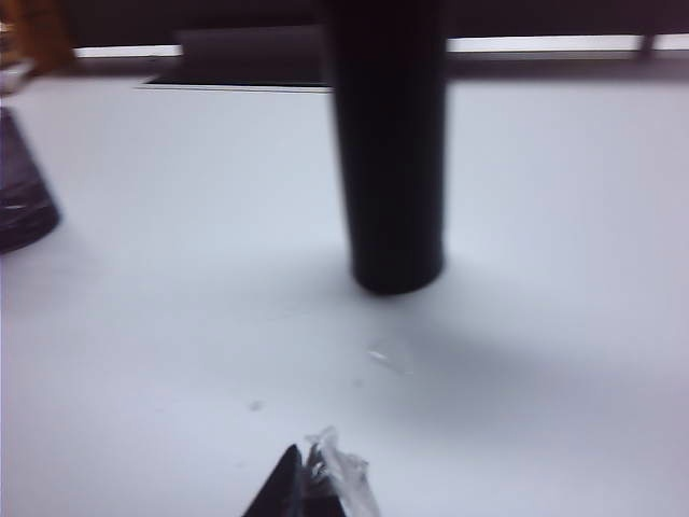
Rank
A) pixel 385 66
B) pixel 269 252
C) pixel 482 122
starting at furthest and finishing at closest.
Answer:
pixel 482 122, pixel 269 252, pixel 385 66

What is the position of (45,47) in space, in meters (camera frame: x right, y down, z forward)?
(-0.562, -0.385, 0.903)

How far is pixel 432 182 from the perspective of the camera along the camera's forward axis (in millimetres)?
268

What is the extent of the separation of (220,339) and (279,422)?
0.074 meters

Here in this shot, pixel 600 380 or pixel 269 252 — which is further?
pixel 269 252

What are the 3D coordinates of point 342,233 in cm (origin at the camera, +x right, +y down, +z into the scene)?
(-0.6, -1.8, 36.7)

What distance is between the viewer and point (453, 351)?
26.2 centimetres

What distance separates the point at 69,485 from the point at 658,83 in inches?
23.85

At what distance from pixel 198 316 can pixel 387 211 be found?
0.138 m

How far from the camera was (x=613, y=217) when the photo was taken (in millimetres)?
339

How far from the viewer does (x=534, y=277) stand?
30.0 cm

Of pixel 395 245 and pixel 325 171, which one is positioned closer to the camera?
pixel 395 245

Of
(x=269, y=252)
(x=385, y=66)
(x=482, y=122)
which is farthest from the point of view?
(x=482, y=122)

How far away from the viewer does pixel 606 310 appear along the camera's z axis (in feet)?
0.892

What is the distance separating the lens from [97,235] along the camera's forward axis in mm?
410

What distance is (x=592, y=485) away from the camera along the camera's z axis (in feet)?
0.650

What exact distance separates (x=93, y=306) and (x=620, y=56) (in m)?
0.626

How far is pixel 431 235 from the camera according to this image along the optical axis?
0.289 metres

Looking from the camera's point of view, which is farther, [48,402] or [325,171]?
[325,171]

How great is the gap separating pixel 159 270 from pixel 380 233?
0.573 feet

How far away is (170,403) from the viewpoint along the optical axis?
0.259 meters

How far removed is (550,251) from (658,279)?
6.1 cm

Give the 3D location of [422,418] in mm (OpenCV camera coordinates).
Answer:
(34, 76, 232)
